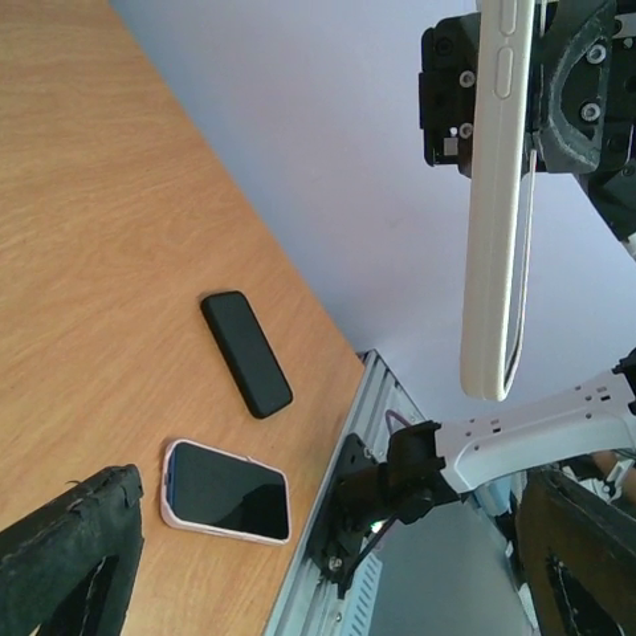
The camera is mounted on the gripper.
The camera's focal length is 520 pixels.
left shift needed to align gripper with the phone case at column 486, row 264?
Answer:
no
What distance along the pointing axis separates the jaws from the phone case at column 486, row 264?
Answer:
0.055 m
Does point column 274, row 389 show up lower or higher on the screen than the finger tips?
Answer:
higher
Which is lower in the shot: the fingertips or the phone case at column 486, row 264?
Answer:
the fingertips
